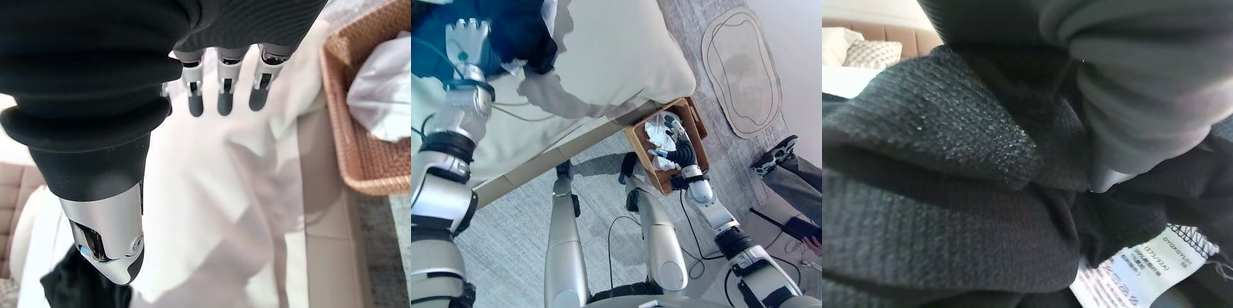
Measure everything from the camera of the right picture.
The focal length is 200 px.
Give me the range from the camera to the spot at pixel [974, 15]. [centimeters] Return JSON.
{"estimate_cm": 5.6}
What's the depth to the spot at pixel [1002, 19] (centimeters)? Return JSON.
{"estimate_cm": 5.6}
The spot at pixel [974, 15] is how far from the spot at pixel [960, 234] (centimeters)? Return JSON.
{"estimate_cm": 6.0}
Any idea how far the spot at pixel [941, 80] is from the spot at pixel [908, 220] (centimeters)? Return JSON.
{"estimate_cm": 3.8}
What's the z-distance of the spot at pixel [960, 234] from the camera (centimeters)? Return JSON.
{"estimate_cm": 5.1}
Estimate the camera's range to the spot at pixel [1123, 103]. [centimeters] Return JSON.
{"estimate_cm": 5.2}
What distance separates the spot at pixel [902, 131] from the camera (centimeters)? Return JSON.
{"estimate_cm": 4.8}
